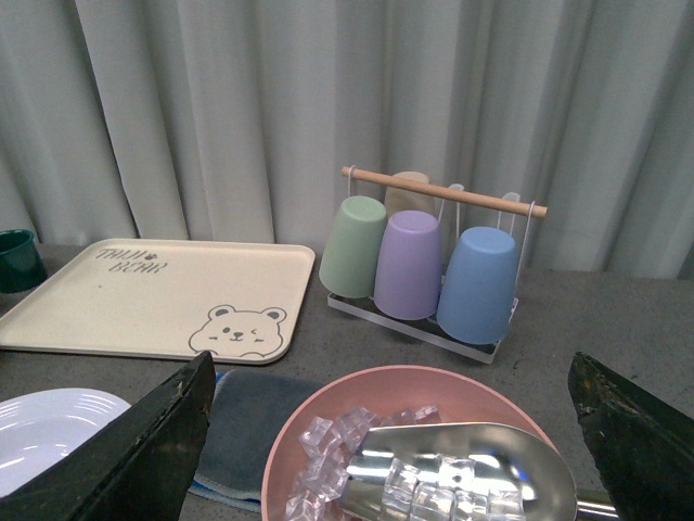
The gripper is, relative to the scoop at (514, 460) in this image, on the left.
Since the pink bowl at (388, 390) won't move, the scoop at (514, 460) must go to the left in the image to meet it.
